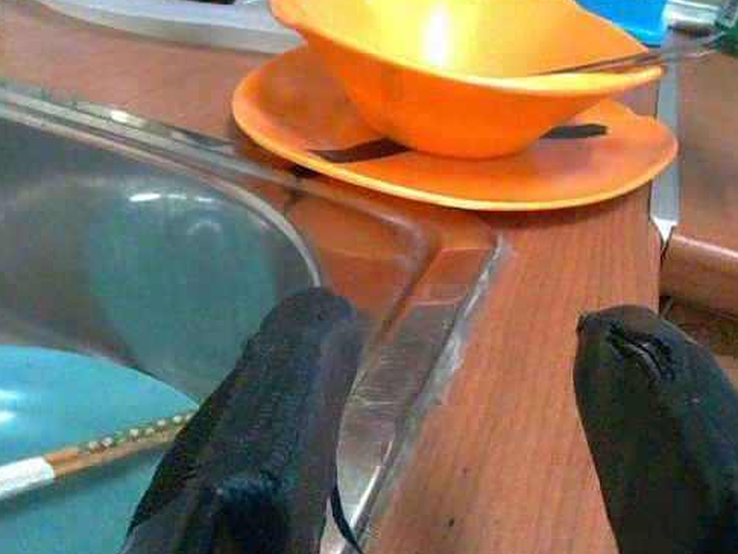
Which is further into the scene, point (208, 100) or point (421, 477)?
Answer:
point (208, 100)
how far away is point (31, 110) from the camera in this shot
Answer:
about 30.3 cm
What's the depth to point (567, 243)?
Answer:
about 25.5 cm
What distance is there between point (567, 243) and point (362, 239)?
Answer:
about 8.8 cm
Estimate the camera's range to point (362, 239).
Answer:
about 24.2 cm
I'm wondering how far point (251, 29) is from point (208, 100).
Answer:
about 9.2 cm
